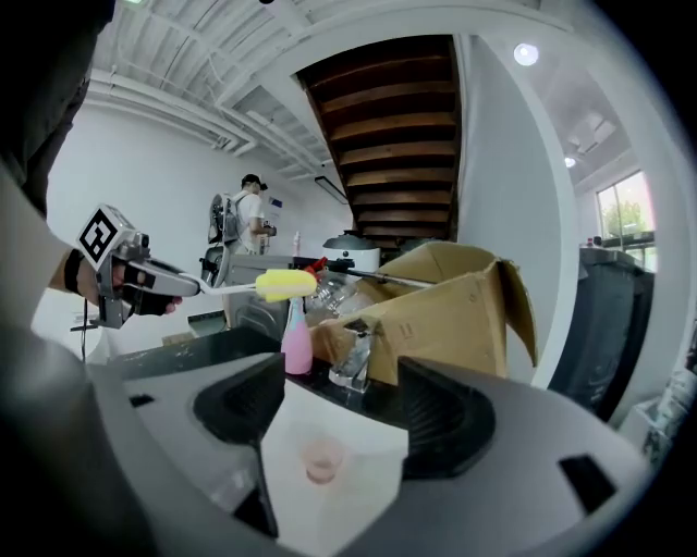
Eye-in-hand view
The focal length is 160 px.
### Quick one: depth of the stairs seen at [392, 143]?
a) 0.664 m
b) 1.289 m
b

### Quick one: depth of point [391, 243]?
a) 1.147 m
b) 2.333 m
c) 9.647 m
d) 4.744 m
b

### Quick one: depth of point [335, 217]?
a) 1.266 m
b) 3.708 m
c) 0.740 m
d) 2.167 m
b

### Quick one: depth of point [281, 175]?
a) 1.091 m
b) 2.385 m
b

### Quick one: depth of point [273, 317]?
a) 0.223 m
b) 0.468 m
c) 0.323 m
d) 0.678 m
d

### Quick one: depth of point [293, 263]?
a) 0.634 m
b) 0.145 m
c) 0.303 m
a

